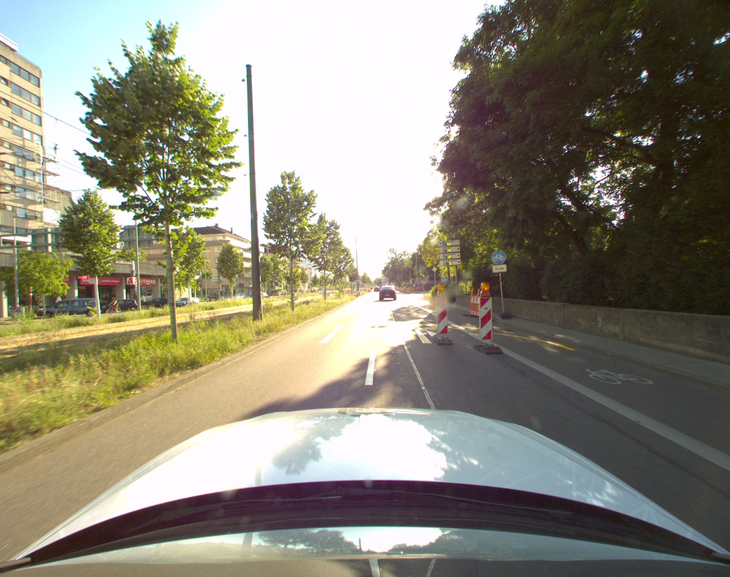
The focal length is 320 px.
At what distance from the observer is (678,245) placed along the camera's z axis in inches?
322

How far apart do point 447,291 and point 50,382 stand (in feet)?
94.5

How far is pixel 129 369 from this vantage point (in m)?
5.35

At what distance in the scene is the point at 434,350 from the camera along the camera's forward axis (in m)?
7.93

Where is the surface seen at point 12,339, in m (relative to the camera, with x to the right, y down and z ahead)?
(-12.64, 1.81, 11.25)

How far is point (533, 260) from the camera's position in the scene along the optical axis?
15701 mm

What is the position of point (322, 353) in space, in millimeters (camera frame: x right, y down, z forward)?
(-1021, 1514, 7625)

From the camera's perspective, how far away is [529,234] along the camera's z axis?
16542 mm

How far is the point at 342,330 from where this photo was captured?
38.6 feet

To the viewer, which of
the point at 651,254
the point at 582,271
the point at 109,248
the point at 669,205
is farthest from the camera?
the point at 109,248

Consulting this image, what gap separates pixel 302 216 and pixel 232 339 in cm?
991

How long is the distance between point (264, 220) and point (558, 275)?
14035mm

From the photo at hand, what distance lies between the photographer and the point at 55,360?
6.92 m

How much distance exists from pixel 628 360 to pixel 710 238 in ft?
11.4

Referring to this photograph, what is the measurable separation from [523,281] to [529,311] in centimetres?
394

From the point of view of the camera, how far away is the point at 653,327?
22.7 ft

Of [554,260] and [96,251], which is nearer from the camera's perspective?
[554,260]

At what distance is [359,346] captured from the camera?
848cm

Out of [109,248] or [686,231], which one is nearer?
[686,231]

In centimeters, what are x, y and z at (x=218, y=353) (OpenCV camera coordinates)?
(-313, 137, 674)

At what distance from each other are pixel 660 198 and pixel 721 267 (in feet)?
7.77

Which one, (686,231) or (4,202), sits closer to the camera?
(686,231)

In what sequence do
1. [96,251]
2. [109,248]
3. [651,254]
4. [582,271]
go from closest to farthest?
1. [651,254]
2. [582,271]
3. [96,251]
4. [109,248]
